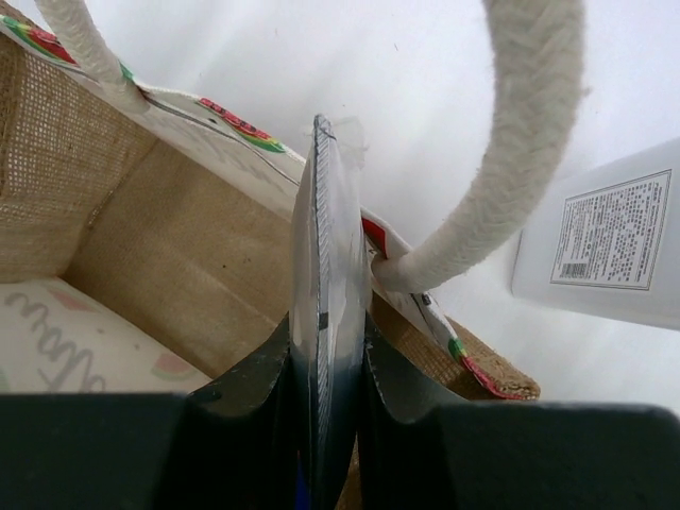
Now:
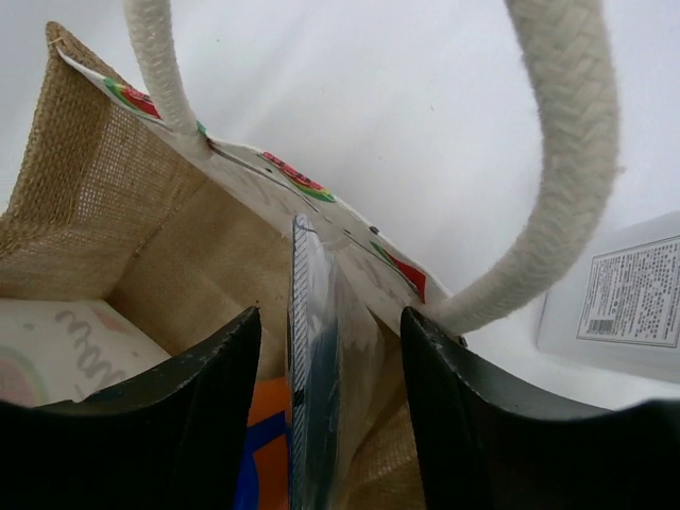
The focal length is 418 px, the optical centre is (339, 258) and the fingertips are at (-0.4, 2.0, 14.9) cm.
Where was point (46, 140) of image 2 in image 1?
out of view
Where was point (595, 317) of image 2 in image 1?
[568, 260]
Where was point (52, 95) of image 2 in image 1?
out of view
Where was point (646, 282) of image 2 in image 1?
[619, 223]
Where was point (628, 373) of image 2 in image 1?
[599, 316]
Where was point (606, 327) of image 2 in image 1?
[579, 271]
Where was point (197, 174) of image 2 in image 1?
[145, 135]
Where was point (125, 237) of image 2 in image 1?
[72, 208]
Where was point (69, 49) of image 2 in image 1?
out of view
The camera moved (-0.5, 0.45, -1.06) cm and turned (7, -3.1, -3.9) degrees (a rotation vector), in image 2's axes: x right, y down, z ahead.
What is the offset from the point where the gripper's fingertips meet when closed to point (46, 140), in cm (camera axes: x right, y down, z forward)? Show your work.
Same point in image 1: out of view, so can't triangulate
Depth by eye ≈ 14.7 cm
Right of the camera ≈ -10.5 cm
Down from the camera ≈ -4.2 cm
From the fingertips = (right, down, depth) - fingertips = (-10.5, -4.2, 14.7) - (-0.4, 2.0, 14.9) = (-10.1, -6.2, -0.2) cm
Would closing now pinch that exact spot? no
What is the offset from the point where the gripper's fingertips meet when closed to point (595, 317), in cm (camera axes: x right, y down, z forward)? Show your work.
Same point in image 1: (568, 260)
Lens distortion: small
Without the rotation = (568, 260) rotated by (-7, 3.1, 3.9) degrees = (599, 329)
Shift in y = 329 - 317 = 12 px
Pixels from centre = 329 - 258 = 71 px
Depth = (focal length × move down - pixels from centre × move ahead) / shift = (418 × 0.45 - 71 × (-1.06)) / 12 = (188.1 - (-75.26)) / 12 = 263.36 / 12 = 21.9 cm
Right of the camera ≈ 13.6 cm
Down from the camera ≈ 3.1 cm
From the fingertips = (right, down, depth) - fingertips = (13.6, 3.1, 21.9) - (-0.4, 2.0, 14.9) = (14.0, 1.1, 7.0) cm
Would closing now pinch that exact spot? no
